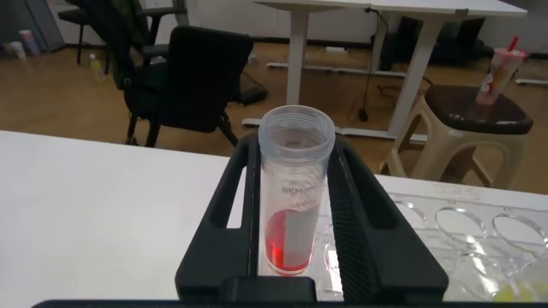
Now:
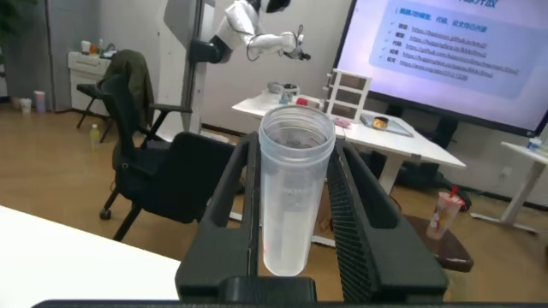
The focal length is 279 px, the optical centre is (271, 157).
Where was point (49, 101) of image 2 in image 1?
[39, 40]
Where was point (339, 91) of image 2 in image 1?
out of view
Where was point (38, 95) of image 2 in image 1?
[25, 35]
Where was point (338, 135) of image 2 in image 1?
[362, 4]
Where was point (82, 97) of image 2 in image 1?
[70, 28]
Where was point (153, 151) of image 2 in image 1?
[158, 66]
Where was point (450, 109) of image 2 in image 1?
out of view
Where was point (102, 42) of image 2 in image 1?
out of view
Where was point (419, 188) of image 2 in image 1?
[454, 63]
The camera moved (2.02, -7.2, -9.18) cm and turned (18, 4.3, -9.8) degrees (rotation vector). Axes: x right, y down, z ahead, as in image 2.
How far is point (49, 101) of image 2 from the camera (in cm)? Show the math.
In image 1: (39, 40)
Lens distortion: small
Corrected for the turn = (39, 40) rotated by (-18, -4.3, 9.8) degrees = (43, 92)
Shift in y = 92 − 101 = -9 px, too small to triangulate
Depth by eye ≈ 274.1 cm
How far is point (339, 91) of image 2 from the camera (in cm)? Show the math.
In image 1: out of view, so can't triangulate
Depth by eye ≈ 170.1 cm
